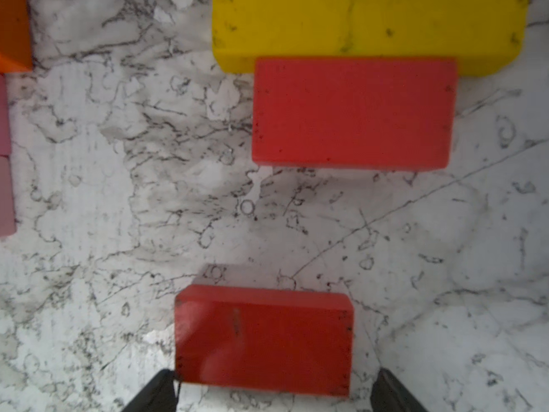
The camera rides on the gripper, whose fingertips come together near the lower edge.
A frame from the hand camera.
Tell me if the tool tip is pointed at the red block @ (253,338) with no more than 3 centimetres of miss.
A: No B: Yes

B: Yes

